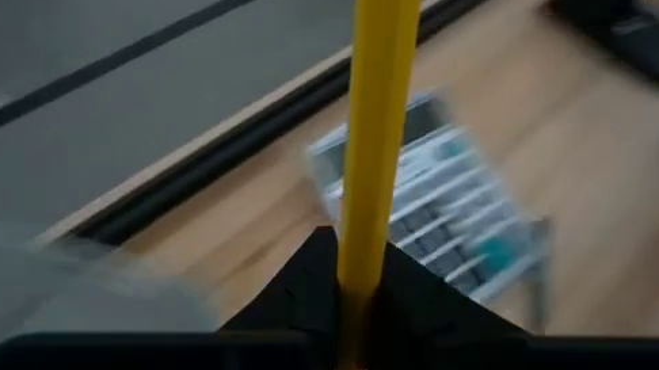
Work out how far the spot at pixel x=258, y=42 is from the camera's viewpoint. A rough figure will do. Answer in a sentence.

In this image, the depth of the spot at pixel x=258, y=42 is roughly 161 cm.

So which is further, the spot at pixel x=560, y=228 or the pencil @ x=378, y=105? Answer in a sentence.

Between the spot at pixel x=560, y=228 and the pencil @ x=378, y=105, the more distant from the lens is the spot at pixel x=560, y=228.

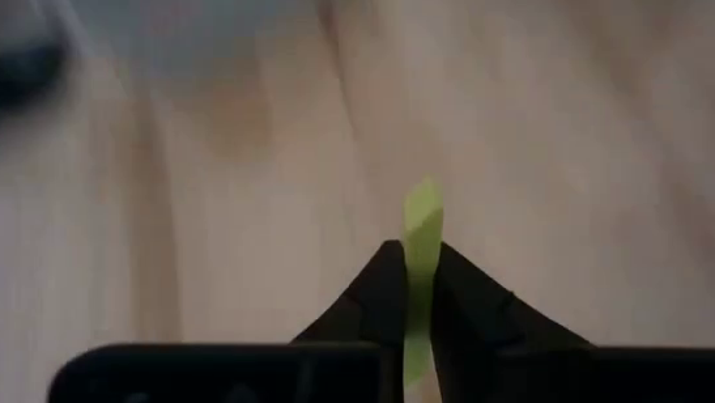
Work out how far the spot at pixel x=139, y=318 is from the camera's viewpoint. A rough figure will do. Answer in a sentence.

In this image, the depth of the spot at pixel x=139, y=318 is roughly 22 cm.

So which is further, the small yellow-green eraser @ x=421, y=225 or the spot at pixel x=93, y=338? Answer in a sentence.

Between the small yellow-green eraser @ x=421, y=225 and the spot at pixel x=93, y=338, the more distant from the lens is the spot at pixel x=93, y=338.

